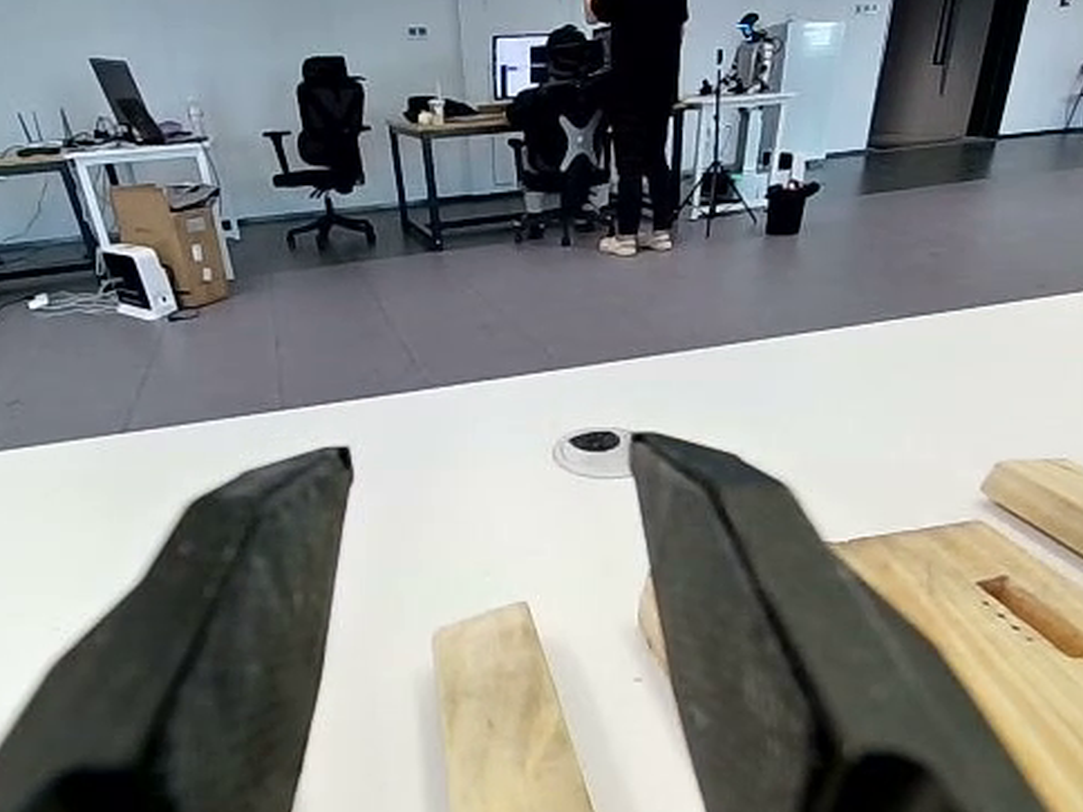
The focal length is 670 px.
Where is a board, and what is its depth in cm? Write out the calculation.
Pixel: (520, 806)
Endpoints: (450, 805), (578, 766)
Apparent span = sqrt((578 - 450)^2 + (805 - 766)^2) = 134 px
Real span ≈ 3.5 cm
Distance = focal length * real span / apparent span = 670 * 3.5 / 134 = 17.5 cm
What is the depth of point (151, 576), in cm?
6.4
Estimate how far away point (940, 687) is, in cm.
5.5
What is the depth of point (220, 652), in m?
0.061
